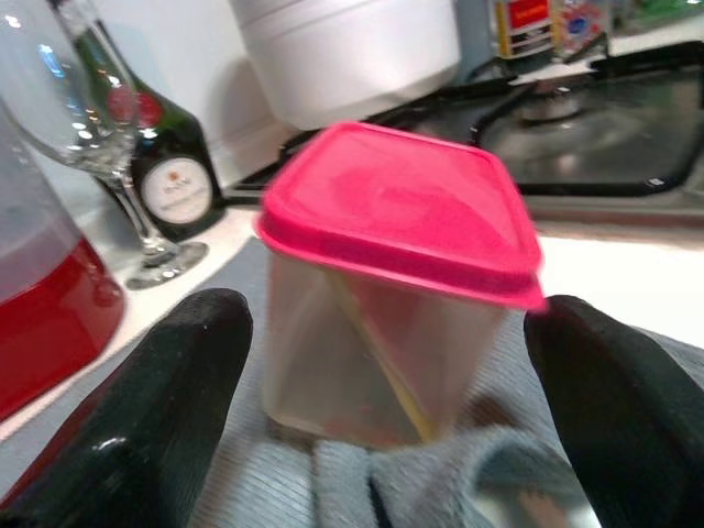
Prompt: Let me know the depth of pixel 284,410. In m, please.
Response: 0.121 m.

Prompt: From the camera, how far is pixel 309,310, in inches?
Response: 4.0 in.

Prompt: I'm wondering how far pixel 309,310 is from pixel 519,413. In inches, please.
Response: 2.4 in.

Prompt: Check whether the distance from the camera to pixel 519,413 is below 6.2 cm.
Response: Nope.

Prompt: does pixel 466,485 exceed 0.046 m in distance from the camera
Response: Yep.

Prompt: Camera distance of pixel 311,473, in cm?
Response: 12.1 cm.

